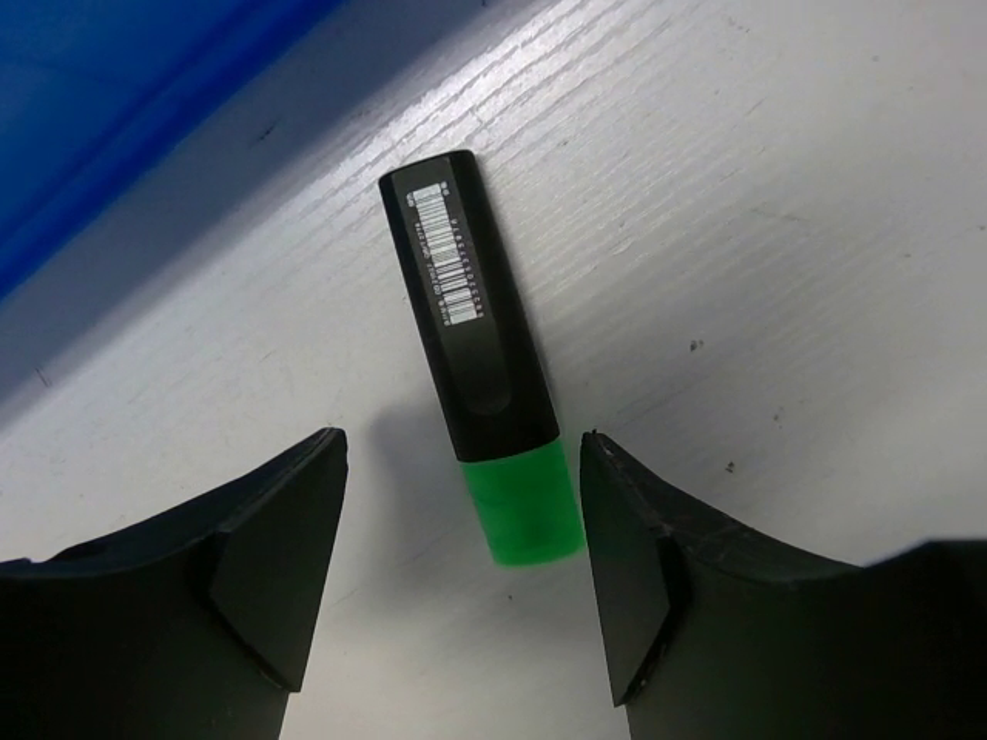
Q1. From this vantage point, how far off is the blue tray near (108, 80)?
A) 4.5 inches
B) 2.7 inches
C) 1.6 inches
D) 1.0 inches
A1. A)

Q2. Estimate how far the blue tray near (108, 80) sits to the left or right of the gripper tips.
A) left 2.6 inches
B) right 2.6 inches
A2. A)

